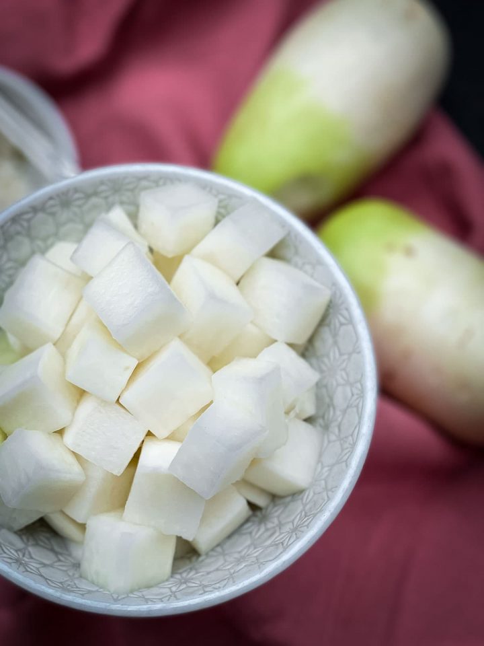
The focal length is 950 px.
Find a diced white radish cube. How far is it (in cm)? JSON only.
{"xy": [136, 303], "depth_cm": 25.3}
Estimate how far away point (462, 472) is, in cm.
35.1
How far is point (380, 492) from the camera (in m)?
0.346
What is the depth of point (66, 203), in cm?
28.1
